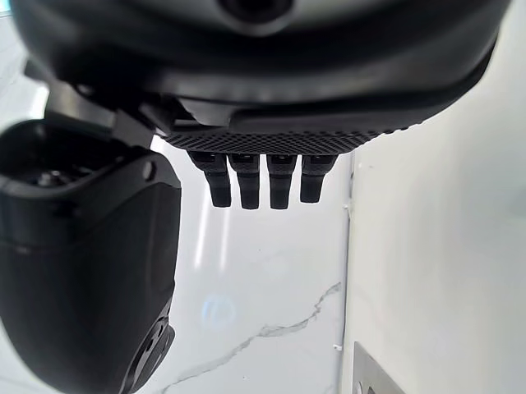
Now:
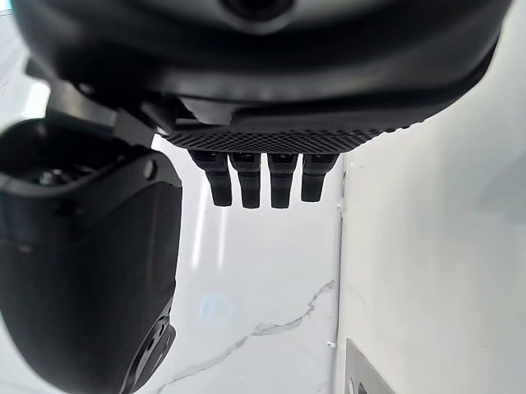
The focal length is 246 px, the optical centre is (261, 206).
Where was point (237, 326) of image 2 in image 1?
[241, 327]
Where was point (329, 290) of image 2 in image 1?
[335, 292]
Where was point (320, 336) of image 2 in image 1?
[326, 339]
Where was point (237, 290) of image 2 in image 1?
[242, 291]
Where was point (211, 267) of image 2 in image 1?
[216, 267]
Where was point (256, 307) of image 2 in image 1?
[261, 308]
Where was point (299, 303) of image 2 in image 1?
[305, 305]
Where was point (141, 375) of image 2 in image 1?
on the gripper
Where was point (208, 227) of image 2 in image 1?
[213, 227]
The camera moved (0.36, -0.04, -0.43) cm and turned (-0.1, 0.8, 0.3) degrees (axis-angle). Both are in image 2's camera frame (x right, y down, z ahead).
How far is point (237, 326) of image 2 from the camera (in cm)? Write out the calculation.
In image 1: (241, 327)
Lens distortion: small
Corrected for the turn = (241, 327) rotated by (0.1, -0.8, -0.3) degrees = (238, 327)
Parallax in x = 238 - 237 = 1 px, too small to triangulate
Estimated depth: about 41.8 cm
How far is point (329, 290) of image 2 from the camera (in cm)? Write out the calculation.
In image 1: (335, 292)
Lens distortion: small
Corrected for the turn = (335, 292) rotated by (0.1, -0.8, -0.3) degrees = (332, 291)
Parallax in x = 332 - 329 = 3 px, too small to triangulate
Estimated depth: about 41.4 cm
